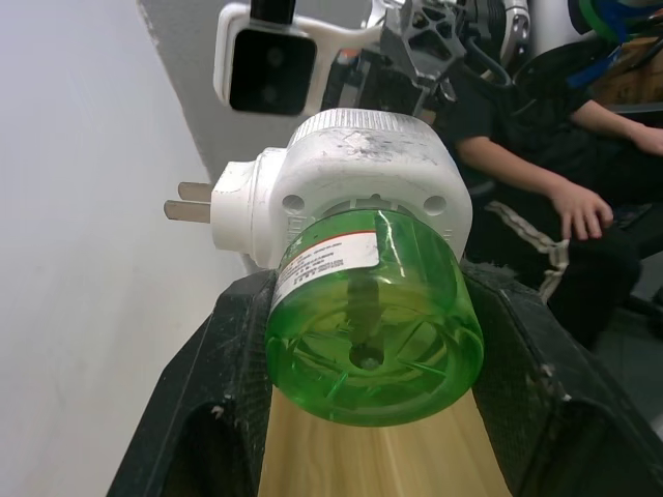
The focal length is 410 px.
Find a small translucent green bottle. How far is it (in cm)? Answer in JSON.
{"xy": [374, 339], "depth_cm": 7.6}
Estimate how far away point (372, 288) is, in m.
0.070
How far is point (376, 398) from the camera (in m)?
0.084
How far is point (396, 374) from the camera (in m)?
0.081
